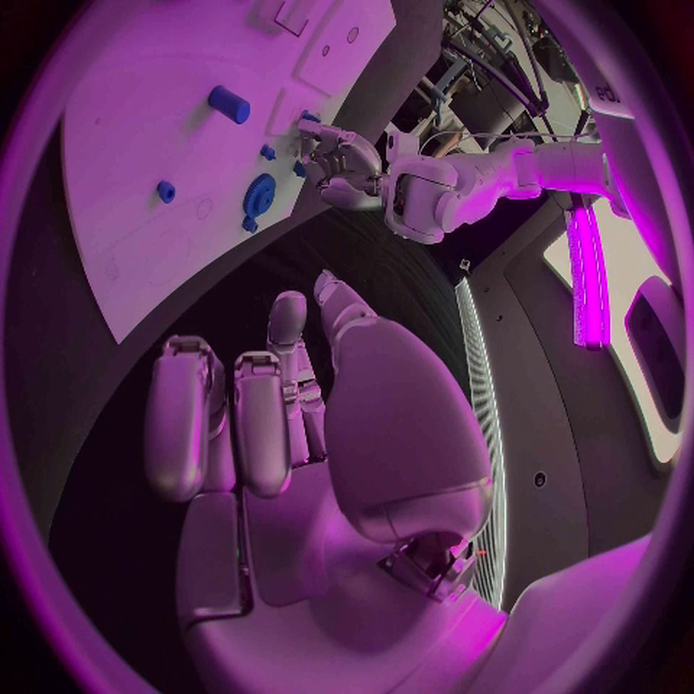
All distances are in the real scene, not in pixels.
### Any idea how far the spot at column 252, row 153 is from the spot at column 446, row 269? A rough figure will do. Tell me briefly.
Somewhere around 290 cm.

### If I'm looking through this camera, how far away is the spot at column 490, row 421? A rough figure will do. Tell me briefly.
118 cm, roughly.

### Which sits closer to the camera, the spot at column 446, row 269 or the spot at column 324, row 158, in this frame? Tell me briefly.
It's the spot at column 324, row 158.

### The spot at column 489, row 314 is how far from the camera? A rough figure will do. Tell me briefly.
Roughly 180 cm from the viewpoint.

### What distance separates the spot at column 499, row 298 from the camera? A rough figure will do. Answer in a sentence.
The camera is 176 cm from the spot at column 499, row 298.

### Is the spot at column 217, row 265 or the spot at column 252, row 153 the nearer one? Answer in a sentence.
It looks like the spot at column 252, row 153 is nearer.

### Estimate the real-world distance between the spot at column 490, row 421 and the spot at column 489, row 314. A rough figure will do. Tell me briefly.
About 110 cm, straight-line.

